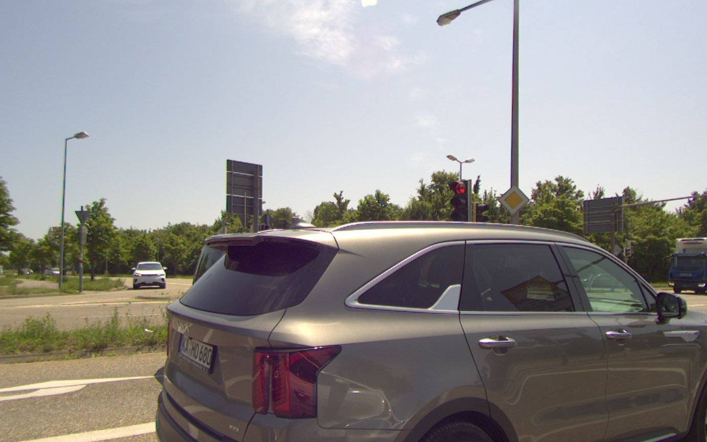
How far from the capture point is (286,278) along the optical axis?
2172 mm

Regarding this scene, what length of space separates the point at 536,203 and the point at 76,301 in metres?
49.9

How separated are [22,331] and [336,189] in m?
63.4

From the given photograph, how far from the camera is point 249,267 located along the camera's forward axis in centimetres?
220

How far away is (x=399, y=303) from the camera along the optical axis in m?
2.34

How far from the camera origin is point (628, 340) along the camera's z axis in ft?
10.4

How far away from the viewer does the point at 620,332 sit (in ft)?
10.4

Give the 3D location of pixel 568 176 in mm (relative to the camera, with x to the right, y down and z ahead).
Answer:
(26427, -5137, 65938)

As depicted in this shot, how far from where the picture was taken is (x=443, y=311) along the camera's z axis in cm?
249

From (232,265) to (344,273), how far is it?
20.9 inches

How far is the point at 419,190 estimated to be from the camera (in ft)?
218

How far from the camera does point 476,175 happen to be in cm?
6760

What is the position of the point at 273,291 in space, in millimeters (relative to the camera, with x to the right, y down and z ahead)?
(-338, 286, 2092)

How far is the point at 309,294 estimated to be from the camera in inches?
86.6

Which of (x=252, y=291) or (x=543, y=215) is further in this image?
(x=543, y=215)

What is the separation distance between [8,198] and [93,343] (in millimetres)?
33893

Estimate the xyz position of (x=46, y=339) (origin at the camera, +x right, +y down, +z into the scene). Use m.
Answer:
(-4.50, 1.67, 6.92)

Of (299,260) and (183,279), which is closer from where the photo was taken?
(299,260)

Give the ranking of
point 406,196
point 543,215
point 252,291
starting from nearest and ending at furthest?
point 252,291 → point 543,215 → point 406,196

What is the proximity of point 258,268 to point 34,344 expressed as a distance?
256 inches

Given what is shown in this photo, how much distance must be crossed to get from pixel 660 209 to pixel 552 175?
12360mm

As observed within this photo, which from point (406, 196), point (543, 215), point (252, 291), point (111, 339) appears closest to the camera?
point (252, 291)

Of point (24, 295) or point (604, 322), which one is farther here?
point (24, 295)
